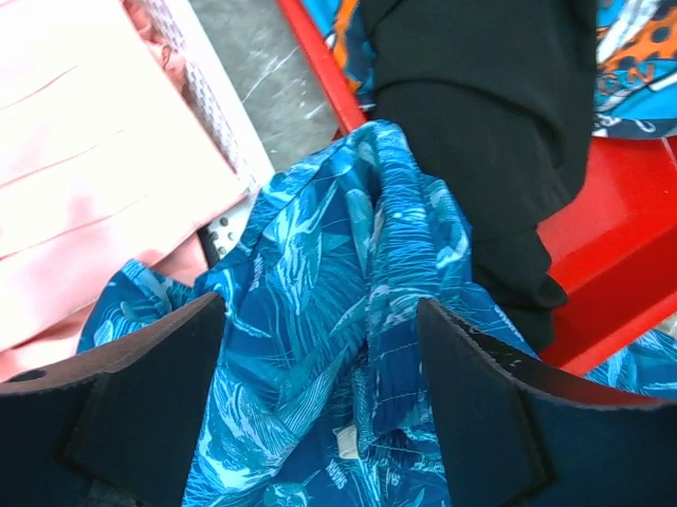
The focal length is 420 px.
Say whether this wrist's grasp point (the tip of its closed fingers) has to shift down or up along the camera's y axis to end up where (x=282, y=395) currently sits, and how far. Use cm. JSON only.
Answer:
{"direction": "down", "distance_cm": 5.4}

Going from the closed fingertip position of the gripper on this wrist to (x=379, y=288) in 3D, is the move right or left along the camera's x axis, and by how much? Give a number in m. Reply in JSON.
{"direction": "right", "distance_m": 0.025}

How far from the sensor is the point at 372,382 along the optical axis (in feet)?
0.598

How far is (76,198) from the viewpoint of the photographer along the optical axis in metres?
0.238

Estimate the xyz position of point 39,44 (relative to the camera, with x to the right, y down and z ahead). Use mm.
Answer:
(-172, -122, 237)

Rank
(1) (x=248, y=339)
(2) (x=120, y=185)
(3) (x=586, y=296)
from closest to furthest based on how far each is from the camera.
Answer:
(1) (x=248, y=339), (2) (x=120, y=185), (3) (x=586, y=296)

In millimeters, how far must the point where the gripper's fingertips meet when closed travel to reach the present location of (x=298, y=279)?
69

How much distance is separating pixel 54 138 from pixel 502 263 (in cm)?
27.4

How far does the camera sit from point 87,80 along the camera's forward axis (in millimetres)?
241

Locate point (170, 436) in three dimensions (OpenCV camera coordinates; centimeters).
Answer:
(-4.1, 4.5, 10.2)

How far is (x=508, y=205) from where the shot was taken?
0.242 m

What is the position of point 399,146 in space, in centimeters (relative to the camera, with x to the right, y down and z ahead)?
(2.9, -5.2, 19.5)

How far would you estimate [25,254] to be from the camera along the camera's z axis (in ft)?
0.704

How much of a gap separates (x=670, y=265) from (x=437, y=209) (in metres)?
0.233

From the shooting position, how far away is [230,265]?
0.818 feet

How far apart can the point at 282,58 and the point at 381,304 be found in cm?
22.3

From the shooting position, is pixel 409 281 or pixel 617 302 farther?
pixel 617 302

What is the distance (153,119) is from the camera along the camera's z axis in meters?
0.250

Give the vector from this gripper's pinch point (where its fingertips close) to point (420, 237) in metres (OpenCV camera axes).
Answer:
(0.041, -0.026, 0.027)

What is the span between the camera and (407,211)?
0.181 m

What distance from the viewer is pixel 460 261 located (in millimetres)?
177

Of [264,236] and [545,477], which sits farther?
[264,236]

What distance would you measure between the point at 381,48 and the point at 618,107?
224 mm

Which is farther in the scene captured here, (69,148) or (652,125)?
(652,125)

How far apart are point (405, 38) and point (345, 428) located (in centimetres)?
24.7

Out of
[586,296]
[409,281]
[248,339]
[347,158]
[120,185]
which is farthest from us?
[586,296]

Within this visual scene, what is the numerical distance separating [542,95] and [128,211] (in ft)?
0.870
